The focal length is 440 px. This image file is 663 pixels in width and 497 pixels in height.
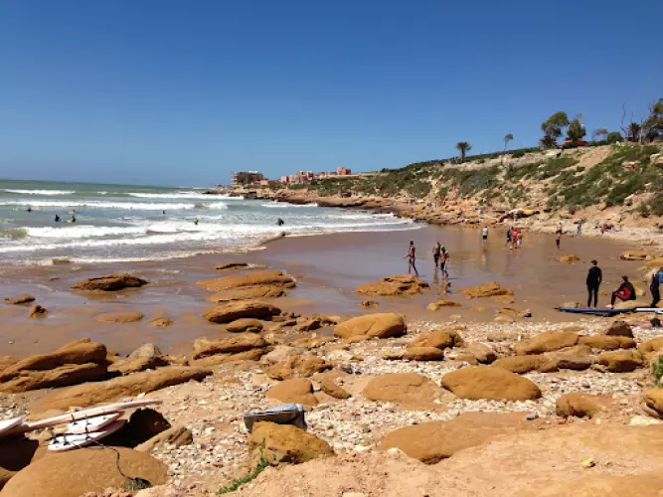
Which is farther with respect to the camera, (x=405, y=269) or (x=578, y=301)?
(x=405, y=269)

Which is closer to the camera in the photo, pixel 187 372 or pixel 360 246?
pixel 187 372

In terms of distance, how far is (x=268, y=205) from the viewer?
7962 cm

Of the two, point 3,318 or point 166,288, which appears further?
point 166,288

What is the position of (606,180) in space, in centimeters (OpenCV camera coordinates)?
(2532, -626, 4059)

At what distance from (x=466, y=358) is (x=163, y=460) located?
19.9ft

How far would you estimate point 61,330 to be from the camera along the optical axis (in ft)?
38.3

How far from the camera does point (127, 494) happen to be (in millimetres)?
4598

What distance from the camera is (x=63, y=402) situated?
7.42 m

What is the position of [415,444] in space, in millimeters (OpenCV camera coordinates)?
(1029, 2390, 5375)

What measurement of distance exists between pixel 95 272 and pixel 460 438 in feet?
58.2

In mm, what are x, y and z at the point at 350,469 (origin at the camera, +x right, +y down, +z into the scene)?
(196, 2290, 4570)

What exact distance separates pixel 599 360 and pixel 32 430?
30.7ft

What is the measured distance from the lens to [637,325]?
1069 centimetres

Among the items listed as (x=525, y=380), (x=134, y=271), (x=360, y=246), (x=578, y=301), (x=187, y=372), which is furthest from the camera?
(x=360, y=246)

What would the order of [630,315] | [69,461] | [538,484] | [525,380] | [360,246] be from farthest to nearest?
[360,246] > [630,315] > [525,380] > [69,461] > [538,484]

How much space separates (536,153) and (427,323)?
58891 mm

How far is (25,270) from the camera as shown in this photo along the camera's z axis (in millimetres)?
18484

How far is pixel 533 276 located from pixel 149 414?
1673cm

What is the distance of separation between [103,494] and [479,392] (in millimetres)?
5497

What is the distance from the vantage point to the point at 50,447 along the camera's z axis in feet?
17.9

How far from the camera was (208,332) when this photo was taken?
39.1 feet

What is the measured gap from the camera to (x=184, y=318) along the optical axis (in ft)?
42.8
